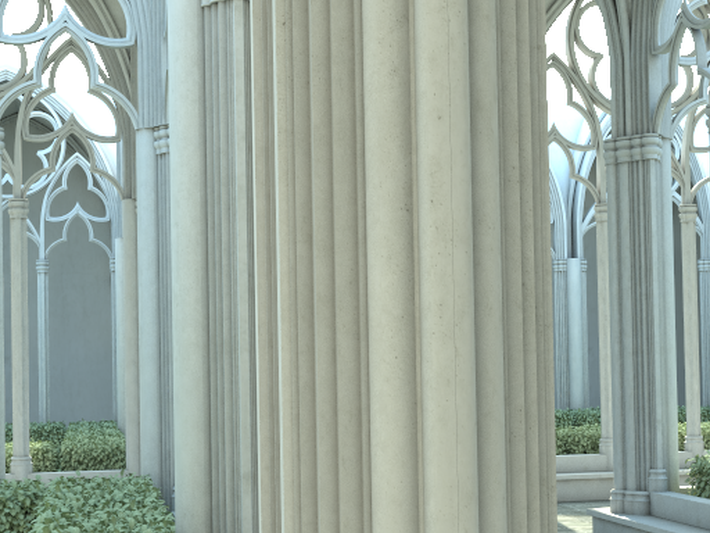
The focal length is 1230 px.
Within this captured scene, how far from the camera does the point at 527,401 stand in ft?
9.98

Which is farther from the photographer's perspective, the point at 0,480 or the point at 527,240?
the point at 0,480

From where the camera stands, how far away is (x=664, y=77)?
1242 centimetres

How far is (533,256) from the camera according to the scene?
3077 mm

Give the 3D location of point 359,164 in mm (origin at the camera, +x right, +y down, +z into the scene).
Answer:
(11, -241, 2939)

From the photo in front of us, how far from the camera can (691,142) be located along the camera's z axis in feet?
58.1

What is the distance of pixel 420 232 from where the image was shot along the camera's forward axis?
284 centimetres

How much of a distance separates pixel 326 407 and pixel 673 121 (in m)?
10.3

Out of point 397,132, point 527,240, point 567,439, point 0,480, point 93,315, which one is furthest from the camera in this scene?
point 93,315

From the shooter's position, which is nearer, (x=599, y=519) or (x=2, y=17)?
(x=2, y=17)

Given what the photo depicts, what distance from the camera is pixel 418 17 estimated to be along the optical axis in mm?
2874

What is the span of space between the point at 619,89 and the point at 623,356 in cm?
266

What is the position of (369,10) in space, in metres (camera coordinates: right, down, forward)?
(0.03, -0.60, 2.94)

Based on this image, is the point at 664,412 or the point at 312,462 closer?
the point at 312,462

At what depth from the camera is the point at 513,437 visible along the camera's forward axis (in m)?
3.00

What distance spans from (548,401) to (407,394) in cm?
46

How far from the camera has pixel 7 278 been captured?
27.7 m

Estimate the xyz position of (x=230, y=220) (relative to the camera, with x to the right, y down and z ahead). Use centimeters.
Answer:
(-67, -25, 660)

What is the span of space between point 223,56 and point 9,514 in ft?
16.5

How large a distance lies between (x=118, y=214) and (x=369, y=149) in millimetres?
21202

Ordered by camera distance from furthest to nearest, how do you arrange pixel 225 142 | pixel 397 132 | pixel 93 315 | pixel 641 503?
pixel 93 315 → pixel 641 503 → pixel 225 142 → pixel 397 132

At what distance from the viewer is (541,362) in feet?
10.2

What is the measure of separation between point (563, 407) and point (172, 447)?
52.7ft
